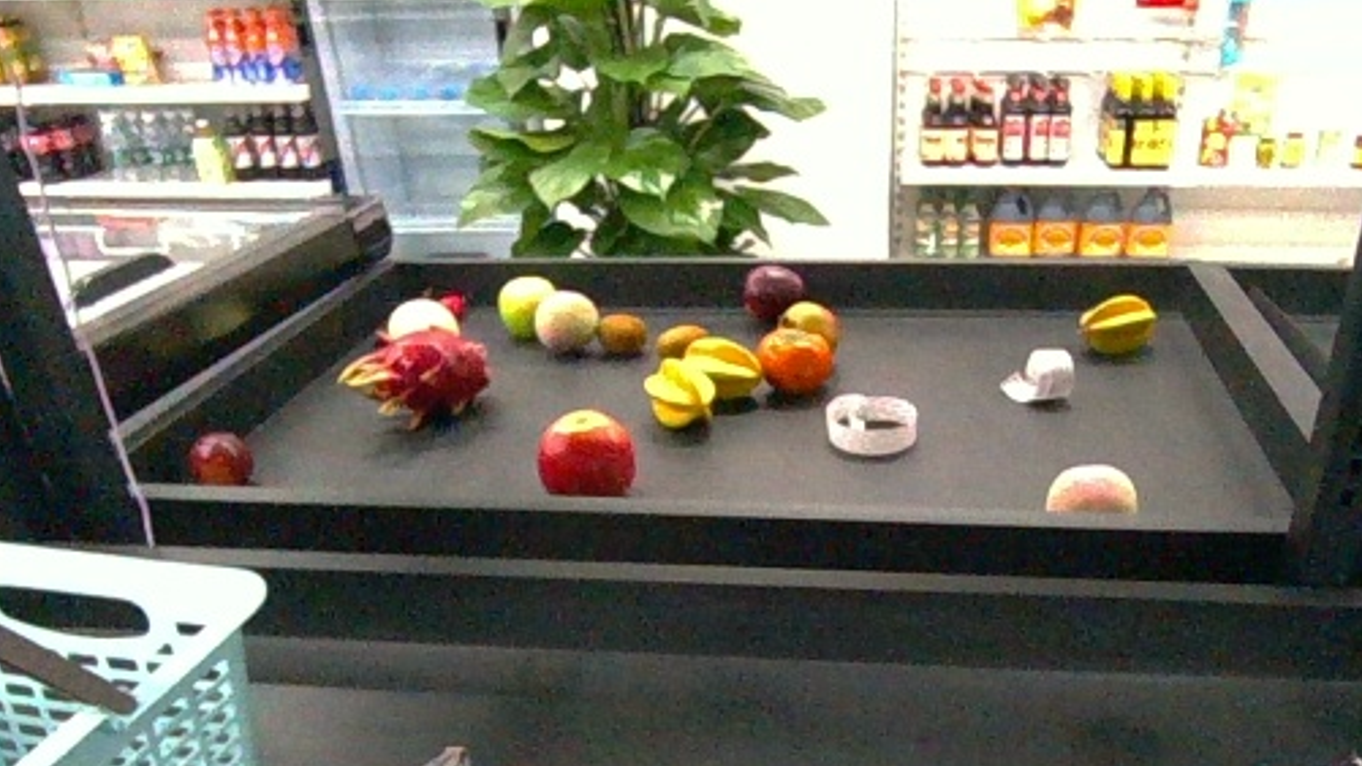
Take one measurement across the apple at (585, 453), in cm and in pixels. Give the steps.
Actual size ≈ 9.2 cm
Endpoints: (539, 453), (634, 453)
Size in pixels = 634 - 539 = 95 px
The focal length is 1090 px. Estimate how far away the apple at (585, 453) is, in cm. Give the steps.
Distance = focal length × actual size / size in pixels = 1090 × 9.2 / 95 = 105.6 cm
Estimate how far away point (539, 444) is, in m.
1.103
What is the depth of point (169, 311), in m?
1.209
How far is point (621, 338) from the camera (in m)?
1.427
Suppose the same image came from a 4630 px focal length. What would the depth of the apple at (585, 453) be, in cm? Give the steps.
Distance = focal length × actual size / size in pixels = 4630 × 9.2 / 95 = 448.4 cm
